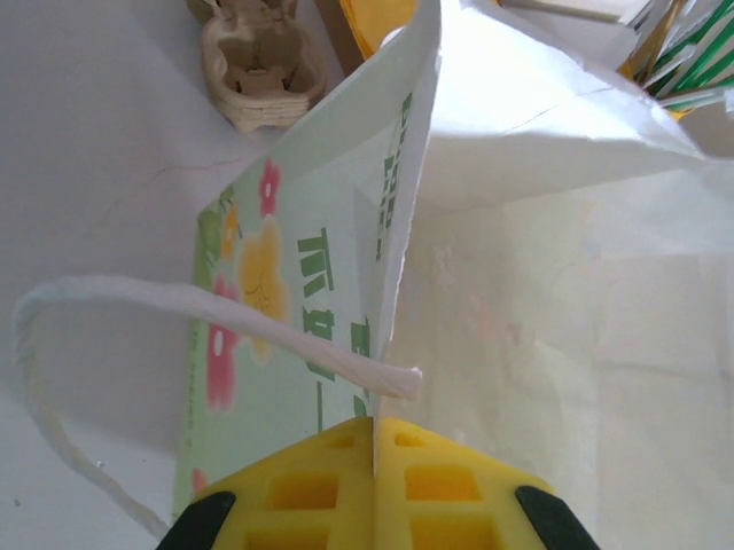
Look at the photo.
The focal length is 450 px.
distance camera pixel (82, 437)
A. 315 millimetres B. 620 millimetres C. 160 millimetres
A
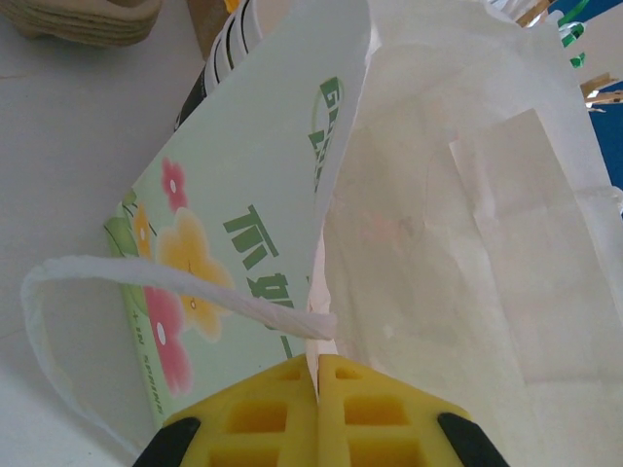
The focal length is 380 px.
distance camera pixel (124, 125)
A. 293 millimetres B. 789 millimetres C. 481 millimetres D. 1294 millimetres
A
